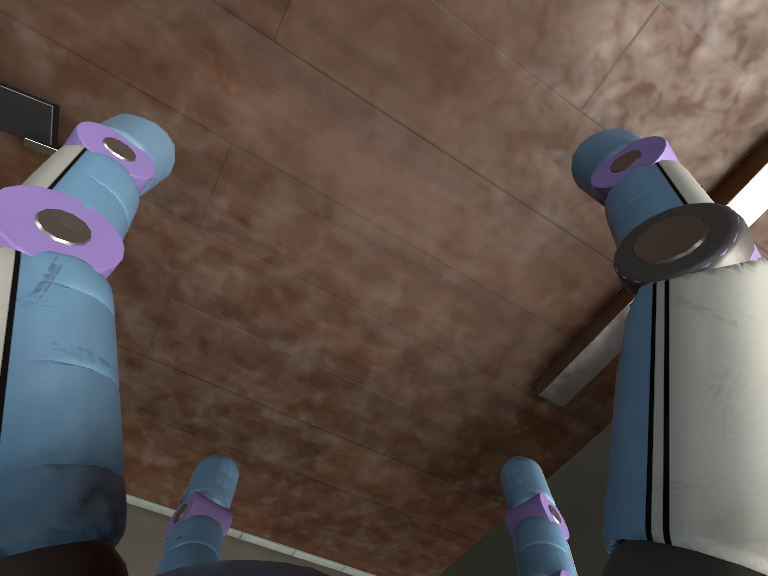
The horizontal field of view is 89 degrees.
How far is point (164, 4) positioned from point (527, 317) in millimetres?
580

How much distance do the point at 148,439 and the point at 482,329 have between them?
595mm

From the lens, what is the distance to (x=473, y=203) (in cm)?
50.4

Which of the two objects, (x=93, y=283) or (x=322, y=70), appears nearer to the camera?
(x=93, y=283)

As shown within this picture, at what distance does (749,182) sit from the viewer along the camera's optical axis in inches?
18.38

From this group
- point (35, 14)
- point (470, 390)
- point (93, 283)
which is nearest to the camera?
point (93, 283)

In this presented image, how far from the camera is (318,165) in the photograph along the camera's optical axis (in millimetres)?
481

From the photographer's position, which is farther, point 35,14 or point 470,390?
point 470,390

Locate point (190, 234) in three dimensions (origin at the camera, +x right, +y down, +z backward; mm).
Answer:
(-255, -70, -517)

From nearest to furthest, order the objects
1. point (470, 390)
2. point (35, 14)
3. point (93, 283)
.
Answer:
point (93, 283) → point (35, 14) → point (470, 390)

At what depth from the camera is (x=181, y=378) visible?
2.037 feet

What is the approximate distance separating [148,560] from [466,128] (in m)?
2.27

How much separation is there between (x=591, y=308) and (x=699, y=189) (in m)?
0.55

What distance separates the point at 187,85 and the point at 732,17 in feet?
1.96

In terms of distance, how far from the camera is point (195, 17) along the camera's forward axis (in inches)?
16.25

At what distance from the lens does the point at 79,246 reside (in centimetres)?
7.3

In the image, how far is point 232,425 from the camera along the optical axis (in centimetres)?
66.6

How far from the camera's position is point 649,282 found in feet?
0.24

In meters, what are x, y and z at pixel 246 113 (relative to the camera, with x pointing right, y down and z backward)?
(-0.159, -0.202, -0.454)

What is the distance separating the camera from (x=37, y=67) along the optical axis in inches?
16.96

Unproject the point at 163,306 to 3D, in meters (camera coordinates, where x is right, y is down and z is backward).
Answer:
(-0.316, 0.027, -0.564)

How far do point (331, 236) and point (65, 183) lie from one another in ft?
1.45
